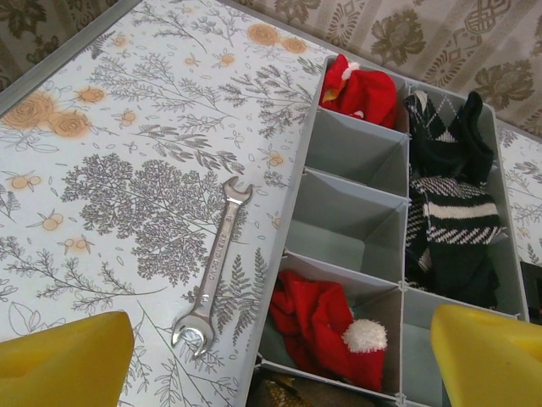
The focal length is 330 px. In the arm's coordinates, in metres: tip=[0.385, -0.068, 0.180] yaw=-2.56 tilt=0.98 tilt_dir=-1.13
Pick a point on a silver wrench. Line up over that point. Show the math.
Silver wrench: at (216, 263)
Spot straight below the gripper: (232, 362)
Gap right in the picture ≈ -0.016 m
Gap up in the picture ≈ 0.072 m
Picture right, in the arm's axes = (cos(yaw), sin(yaw)) = (cos(-2.56), sin(-2.56)) = (-0.836, -0.549)
Picture up, in the arm's axes = (-sin(yaw), cos(yaw)) = (0.549, -0.836)
Move = gap right · picture right + gap up · picture up = -0.016 · (-0.836, -0.549) + 0.072 · (0.549, -0.836) = (0.053, -0.051) m
New position = tip + move = (0.385, -0.068) + (0.053, -0.051) = (0.438, -0.119) m
Distance to move = √(0.053² + (-0.051)²) = 0.074 m
Already lined up (within 0.02 m)? 0.074 ≥ 0.02, so no
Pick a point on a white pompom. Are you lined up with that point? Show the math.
White pompom: at (366, 336)
Spot straight below the gripper: (232, 362)
Gap right in the picture ≈ 0.065 m
Gap up in the picture ≈ 0.008 m
Picture right, in the arm's axes = (cos(yaw), sin(yaw)) = (cos(-2.56), sin(-2.56)) = (-0.836, -0.549)
Picture up, in the arm's axes = (-sin(yaw), cos(yaw)) = (0.549, -0.836)
Move = gap right · picture right + gap up · picture up = 0.065 · (-0.836, -0.549) + 0.008 · (0.549, -0.836) = (-0.050, -0.042) m
New position = tip + move = (0.385, -0.068) + (-0.050, -0.042) = (0.335, -0.110) m
Distance to move = √((-0.050)² + (-0.042)²) = 0.065 m
Lined up (within 0.02 m)? 0.065 ≥ 0.02, so no
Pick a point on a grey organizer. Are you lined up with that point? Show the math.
Grey organizer: at (338, 143)
Spot straight below the gripper: (232, 362)
Gap right in the picture ≈ 0.077 m
Gap up in the picture ≈ 0.166 m
Picture right, in the arm's axes = (cos(yaw), sin(yaw)) = (cos(-2.56), sin(-2.56)) = (-0.836, -0.549)
Picture up, in the arm's axes = (-sin(yaw), cos(yaw)) = (0.549, -0.836)
Move = gap right · picture right + gap up · picture up = 0.077 · (-0.836, -0.549) + 0.166 · (0.549, -0.836) = (0.027, -0.181) m
New position = tip + move = (0.385, -0.068) + (0.027, -0.181) = (0.412, -0.249) m
Distance to move = √(0.027² + (-0.181)²) = 0.183 m
Lined up (within 0.02 m)? 0.183 ≥ 0.02, so no
